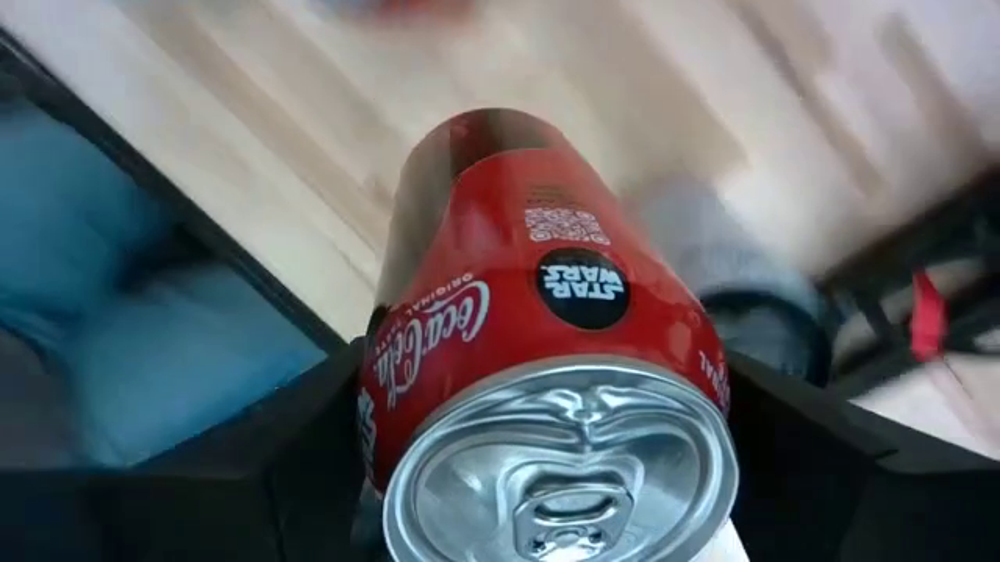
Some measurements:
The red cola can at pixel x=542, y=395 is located 4.6 cm from the end effector's fingertips.
